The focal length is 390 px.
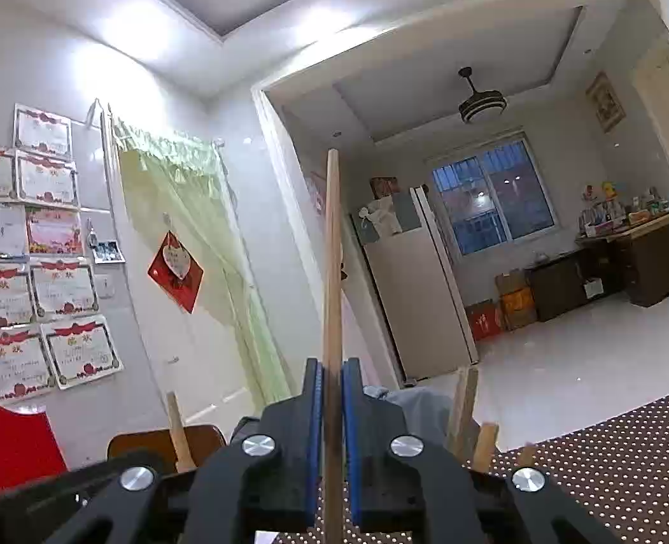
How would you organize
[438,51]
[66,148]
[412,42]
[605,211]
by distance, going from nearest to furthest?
[66,148] < [412,42] < [438,51] < [605,211]

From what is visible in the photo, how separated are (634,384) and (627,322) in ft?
4.04

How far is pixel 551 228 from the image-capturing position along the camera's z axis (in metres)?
3.94

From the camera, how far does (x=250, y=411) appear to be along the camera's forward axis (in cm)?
206.6

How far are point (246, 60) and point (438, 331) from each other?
9.066 ft

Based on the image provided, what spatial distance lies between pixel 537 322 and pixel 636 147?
211.9cm

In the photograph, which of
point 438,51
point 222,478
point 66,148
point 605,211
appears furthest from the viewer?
point 605,211

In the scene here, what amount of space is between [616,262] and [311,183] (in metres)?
3.05

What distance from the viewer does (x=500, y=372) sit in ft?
9.49

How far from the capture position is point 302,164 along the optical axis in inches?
121.69

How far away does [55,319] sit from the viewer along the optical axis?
3.538 ft

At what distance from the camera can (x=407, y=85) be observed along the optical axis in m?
3.34

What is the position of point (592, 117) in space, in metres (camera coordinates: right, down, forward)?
(2.921, -1.746, 3.536)

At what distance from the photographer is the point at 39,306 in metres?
1.03

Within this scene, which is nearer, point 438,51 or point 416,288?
point 438,51

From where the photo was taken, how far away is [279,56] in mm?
2380

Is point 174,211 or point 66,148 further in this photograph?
point 174,211

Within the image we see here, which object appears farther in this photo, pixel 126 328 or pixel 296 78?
pixel 296 78

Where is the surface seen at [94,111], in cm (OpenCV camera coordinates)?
(-114.5, -76.9, 152.5)

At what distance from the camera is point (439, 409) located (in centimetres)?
63.6

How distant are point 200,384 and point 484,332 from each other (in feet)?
10.59

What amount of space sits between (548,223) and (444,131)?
5.251ft

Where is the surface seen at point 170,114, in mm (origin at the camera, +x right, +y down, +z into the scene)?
(-1023, -980, 2183)
